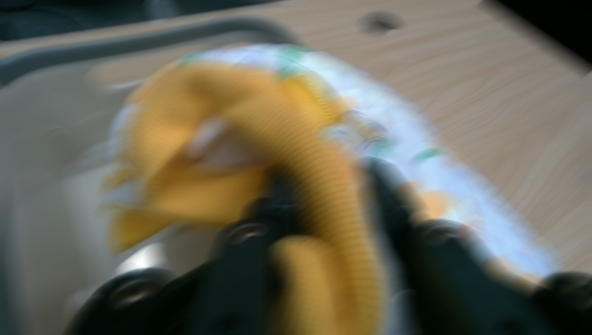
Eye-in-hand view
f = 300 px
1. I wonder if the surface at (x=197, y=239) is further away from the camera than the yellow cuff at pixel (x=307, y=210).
Yes
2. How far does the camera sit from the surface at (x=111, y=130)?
Approximately 9.4 in
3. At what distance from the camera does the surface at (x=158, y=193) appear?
Approximately 4.3 in
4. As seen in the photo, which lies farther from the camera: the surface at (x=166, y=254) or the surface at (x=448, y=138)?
The surface at (x=448, y=138)
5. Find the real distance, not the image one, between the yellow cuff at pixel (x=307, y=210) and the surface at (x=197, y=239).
Approximately 6.3 in
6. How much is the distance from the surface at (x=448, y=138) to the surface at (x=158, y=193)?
Approximately 12.1 in
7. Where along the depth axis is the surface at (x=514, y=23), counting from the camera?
Approximately 19.8 in
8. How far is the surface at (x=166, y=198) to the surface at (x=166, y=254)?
Approximately 4.7 in
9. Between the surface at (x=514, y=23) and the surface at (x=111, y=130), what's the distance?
Approximately 24.2 in
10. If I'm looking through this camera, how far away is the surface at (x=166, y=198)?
Approximately 4.3 in
